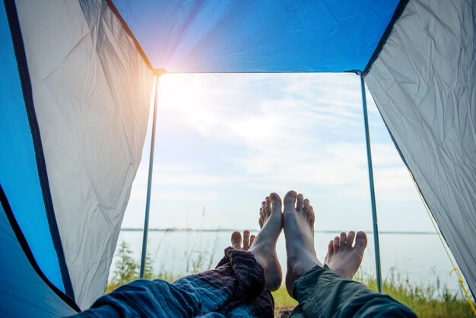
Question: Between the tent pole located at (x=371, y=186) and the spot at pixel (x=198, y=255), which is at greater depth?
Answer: spot at pixel (x=198, y=255)

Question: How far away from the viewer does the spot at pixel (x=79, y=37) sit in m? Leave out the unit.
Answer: 2.04

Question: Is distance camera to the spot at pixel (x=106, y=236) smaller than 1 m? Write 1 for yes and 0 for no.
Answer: 0

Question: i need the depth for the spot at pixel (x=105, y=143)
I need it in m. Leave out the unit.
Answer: 2.30

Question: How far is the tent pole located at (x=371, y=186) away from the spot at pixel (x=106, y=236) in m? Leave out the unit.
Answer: 1.61

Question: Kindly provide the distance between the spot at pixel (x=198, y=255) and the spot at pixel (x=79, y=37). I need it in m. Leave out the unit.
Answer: 1.96

